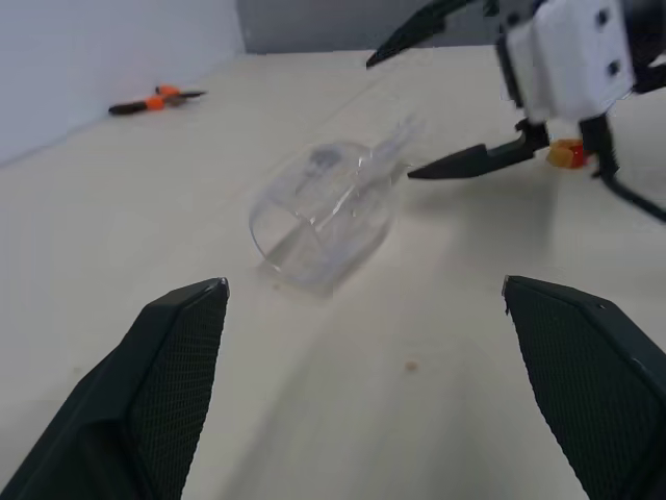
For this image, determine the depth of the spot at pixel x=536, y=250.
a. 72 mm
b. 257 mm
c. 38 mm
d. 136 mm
b.
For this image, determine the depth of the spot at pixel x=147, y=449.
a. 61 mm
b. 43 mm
a.
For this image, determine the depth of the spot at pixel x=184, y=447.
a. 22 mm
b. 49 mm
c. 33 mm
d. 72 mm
d.
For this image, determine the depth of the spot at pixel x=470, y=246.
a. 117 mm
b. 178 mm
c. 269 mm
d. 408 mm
c.
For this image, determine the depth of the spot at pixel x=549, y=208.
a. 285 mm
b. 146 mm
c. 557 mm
a.
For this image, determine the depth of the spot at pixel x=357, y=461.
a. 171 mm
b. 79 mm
a.
